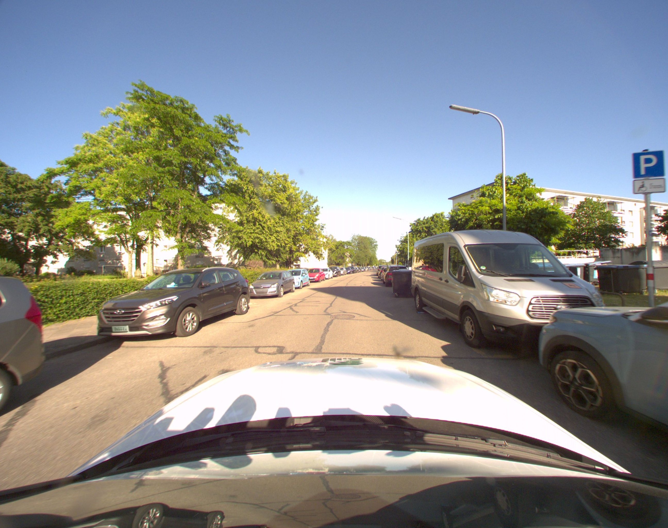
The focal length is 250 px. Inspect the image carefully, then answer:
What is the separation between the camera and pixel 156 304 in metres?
5.34

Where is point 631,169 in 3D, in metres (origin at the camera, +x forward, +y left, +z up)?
(4.04, -4.72, 1.48)

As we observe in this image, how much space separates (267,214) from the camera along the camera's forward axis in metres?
32.6

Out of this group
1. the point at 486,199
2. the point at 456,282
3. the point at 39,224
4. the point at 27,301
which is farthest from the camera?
the point at 39,224

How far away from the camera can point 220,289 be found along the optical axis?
24.2 ft

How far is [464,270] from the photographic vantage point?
5030 mm

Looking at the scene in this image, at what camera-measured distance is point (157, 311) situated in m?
5.35

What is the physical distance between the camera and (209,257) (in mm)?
42985

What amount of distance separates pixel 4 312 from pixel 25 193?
146 feet

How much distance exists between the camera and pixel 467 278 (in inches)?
193

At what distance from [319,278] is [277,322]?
716 inches

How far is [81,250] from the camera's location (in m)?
40.6

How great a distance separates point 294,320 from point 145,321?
135 inches

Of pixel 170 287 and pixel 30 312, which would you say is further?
pixel 170 287

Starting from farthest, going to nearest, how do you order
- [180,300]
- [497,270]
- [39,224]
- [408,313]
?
[39,224] → [408,313] → [180,300] → [497,270]

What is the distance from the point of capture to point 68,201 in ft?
71.4

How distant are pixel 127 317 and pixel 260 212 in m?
28.5

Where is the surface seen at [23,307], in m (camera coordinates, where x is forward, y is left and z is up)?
(3.05, 3.84, -0.54)

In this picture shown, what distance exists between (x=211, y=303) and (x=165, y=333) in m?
1.46

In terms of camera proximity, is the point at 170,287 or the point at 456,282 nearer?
the point at 456,282

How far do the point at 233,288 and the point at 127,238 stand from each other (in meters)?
21.7

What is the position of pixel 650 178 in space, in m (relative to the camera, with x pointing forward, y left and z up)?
(3.97, -4.94, 1.31)

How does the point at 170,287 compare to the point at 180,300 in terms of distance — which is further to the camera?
the point at 170,287
